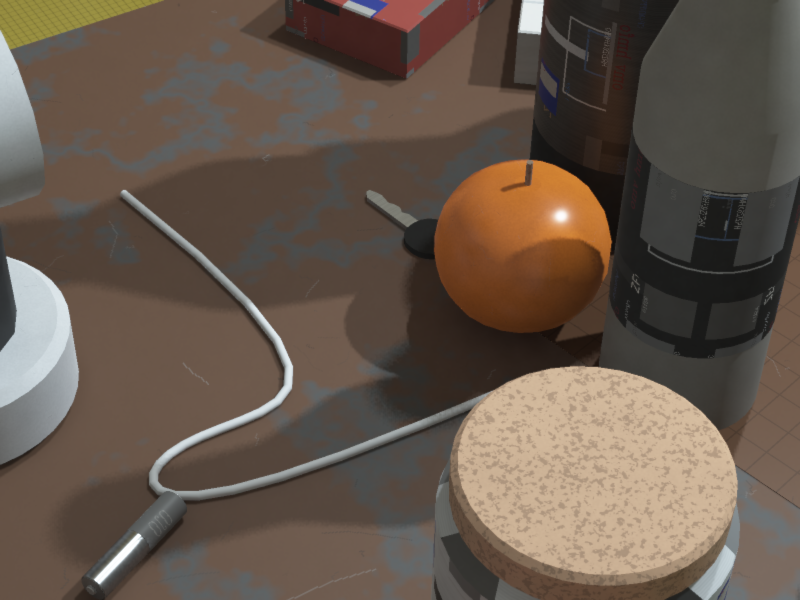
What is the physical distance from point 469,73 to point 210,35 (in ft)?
0.409

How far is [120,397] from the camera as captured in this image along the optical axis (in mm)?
619

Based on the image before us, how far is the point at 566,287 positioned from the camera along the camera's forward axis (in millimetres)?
611

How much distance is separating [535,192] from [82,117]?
0.234 m

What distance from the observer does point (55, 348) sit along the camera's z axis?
59.0 centimetres

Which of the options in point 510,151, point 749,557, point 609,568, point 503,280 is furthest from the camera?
point 510,151

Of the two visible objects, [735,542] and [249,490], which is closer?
[735,542]

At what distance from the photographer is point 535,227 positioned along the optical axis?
1.983ft

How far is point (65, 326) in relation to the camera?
0.599 m

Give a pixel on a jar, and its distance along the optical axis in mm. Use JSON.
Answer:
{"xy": [585, 494], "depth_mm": 455}

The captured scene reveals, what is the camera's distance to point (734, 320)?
57.1 centimetres

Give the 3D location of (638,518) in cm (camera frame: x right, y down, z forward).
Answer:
(6.4, 5.9, 45.0)

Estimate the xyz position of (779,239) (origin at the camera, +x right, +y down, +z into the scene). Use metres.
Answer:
(0.126, -0.020, 0.553)

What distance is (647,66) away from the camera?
53.3 centimetres

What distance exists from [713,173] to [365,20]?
272mm

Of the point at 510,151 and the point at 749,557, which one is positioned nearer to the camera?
the point at 749,557

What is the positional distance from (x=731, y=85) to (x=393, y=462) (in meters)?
0.184

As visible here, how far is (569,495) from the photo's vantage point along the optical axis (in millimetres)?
455
